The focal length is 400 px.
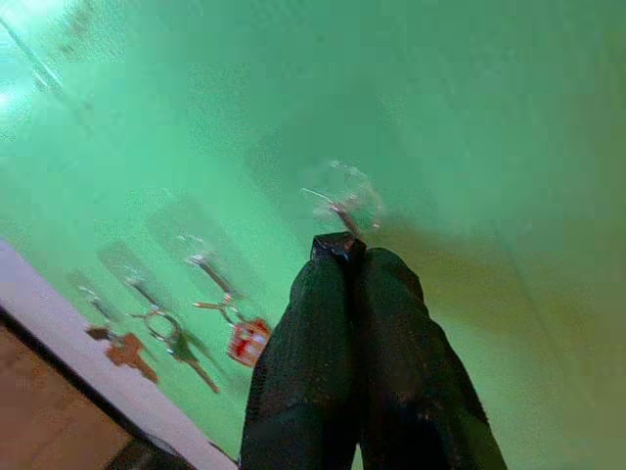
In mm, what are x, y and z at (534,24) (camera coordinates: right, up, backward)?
(38, 35, -67)

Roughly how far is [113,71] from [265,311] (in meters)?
0.107

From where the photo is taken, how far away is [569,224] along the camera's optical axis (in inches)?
3.30

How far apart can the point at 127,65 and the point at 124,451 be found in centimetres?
90.7

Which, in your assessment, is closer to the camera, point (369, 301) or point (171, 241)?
point (369, 301)

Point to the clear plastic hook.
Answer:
(343, 197)

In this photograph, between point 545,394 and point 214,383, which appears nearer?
point 545,394

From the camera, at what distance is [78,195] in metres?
0.206

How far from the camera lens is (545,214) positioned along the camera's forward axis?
85mm

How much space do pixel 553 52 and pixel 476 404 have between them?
0.060 meters

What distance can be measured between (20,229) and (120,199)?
199mm

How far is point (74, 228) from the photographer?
242mm

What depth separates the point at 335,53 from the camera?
8.7cm

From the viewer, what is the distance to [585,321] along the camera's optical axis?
3.80 inches

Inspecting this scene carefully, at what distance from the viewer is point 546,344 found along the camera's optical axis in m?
0.106

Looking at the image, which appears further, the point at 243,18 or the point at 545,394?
the point at 545,394

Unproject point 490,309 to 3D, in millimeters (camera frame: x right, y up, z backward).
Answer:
(48, -22, -108)

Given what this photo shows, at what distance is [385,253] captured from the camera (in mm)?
97
